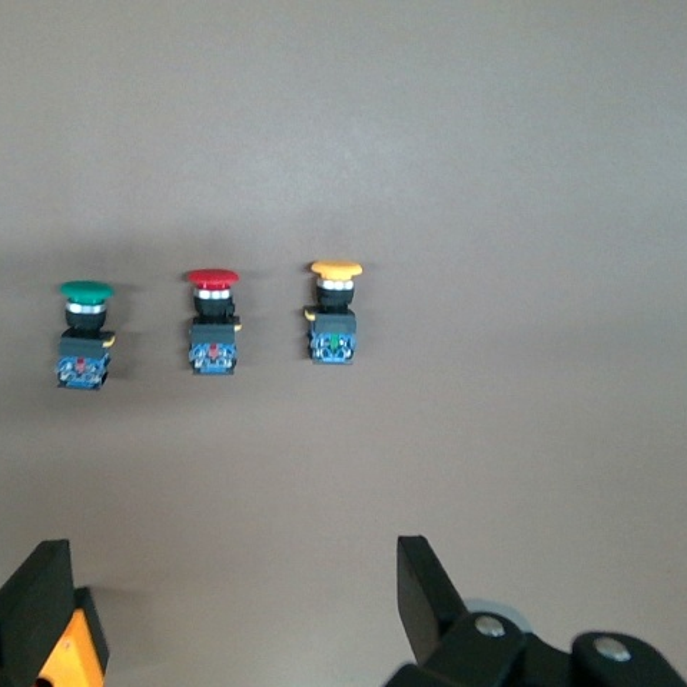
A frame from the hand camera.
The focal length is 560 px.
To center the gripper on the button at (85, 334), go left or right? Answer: left
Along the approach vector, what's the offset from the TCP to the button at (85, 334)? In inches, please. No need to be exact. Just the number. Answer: 10
